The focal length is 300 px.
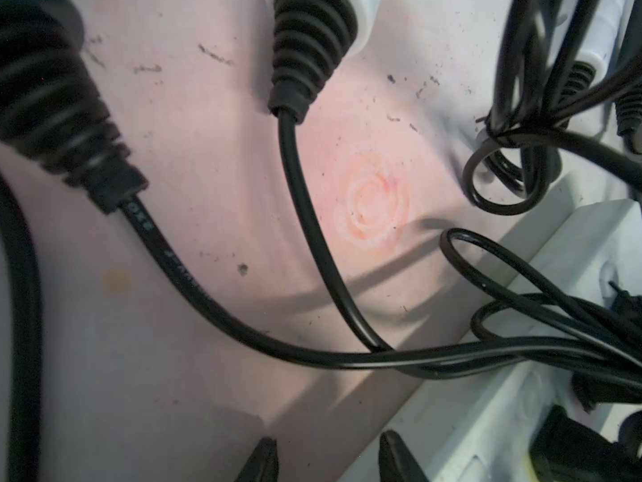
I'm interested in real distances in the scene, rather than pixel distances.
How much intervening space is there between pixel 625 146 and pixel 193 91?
12.16 inches

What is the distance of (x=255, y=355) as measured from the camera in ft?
0.30

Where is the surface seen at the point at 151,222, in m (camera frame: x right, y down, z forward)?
(-0.039, -0.004, 0.071)

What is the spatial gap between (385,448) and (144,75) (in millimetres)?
114

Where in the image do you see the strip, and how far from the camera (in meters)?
(490, 429), 0.099 meters

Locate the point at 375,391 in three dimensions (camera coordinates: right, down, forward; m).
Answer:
(0.021, 0.055, 0.111)

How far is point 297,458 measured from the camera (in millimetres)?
94

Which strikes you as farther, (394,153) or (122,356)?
(394,153)

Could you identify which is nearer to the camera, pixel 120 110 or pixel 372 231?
pixel 120 110

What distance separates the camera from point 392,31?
12.3 centimetres

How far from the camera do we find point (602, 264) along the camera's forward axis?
142 mm

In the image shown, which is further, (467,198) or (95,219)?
(467,198)

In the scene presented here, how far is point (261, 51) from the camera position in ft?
0.32

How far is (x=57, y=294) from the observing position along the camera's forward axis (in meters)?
0.07

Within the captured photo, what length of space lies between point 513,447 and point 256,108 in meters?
0.14

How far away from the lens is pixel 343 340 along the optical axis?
0.10m

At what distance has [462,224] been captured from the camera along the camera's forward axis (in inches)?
5.49

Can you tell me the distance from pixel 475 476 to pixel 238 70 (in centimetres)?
14.0
